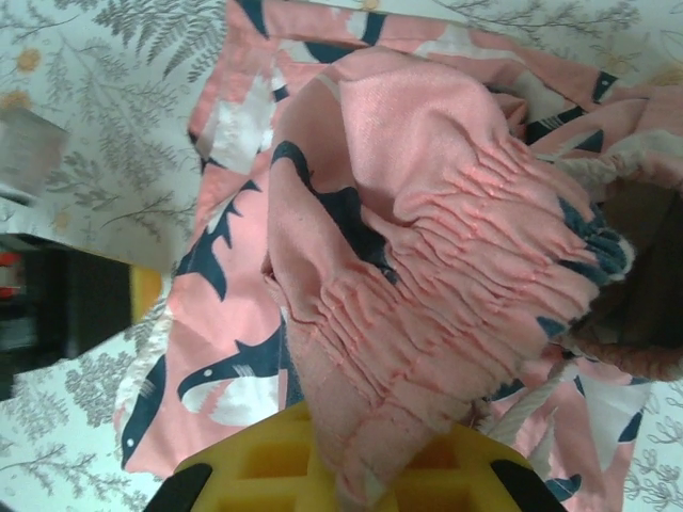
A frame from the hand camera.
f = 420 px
Q1. Which is farther away in this picture, the spot at (370,296) or the spot at (177,262)?
A1. The spot at (177,262)

Q2. Find the depth of the spot at (433,411).
A2. 6.1 centimeters

Q3. So how far away from us is the spot at (224,383) in this picture?
A3. 26.1 centimeters

Q4. Distance of the spot at (540,24) from the lens?
A4. 25.6 centimeters

